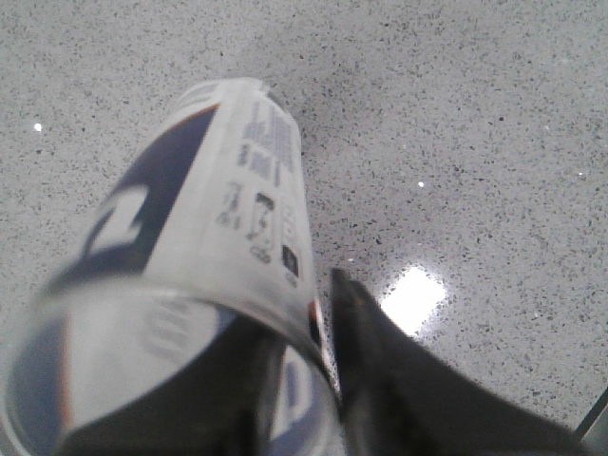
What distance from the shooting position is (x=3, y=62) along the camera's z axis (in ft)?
1.060

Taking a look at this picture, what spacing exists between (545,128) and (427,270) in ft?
0.386

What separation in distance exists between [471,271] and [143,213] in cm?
23.0

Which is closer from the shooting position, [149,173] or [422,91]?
[149,173]

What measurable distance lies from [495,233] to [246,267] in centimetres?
22.7

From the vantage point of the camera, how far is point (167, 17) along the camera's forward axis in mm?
321

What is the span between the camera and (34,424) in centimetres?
11.5

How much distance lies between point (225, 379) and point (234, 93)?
133 mm

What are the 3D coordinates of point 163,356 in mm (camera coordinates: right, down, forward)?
(-35, 37, 115)

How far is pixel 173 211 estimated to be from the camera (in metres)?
0.108

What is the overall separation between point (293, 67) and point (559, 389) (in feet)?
0.840

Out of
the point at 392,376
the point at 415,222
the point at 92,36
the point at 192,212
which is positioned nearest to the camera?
the point at 392,376

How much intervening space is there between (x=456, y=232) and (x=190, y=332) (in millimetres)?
221

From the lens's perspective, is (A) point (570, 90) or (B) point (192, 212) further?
(A) point (570, 90)

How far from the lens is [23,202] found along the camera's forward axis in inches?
12.10

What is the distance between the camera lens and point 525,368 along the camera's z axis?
0.277 m

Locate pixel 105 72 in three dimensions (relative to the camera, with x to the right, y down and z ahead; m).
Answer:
(-0.135, -0.091, 0.318)

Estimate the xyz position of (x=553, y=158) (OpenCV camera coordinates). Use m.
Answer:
(0.156, -0.031, 0.294)

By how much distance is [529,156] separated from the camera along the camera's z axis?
295 millimetres

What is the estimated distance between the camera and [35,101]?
31.8 centimetres

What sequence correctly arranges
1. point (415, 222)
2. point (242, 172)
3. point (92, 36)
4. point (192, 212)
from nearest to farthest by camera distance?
point (192, 212) → point (242, 172) → point (415, 222) → point (92, 36)

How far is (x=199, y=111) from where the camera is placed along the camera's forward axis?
0.164 meters

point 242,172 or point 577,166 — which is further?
point 577,166
